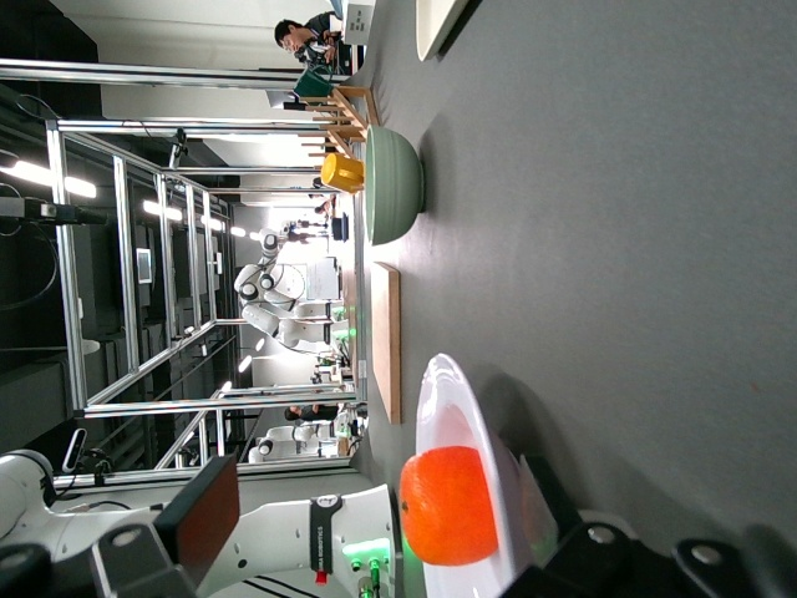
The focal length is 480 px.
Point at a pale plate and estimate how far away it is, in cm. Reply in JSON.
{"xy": [436, 18], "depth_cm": 39.3}
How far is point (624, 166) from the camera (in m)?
0.17
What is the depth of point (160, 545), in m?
0.10
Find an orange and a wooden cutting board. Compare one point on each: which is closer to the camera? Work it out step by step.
Orange: at (443, 495), depth ~ 27.0 cm
Wooden cutting board: at (386, 289), depth ~ 75.0 cm
Depths: 27.0 < 75.0
Answer: orange
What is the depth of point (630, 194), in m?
0.16
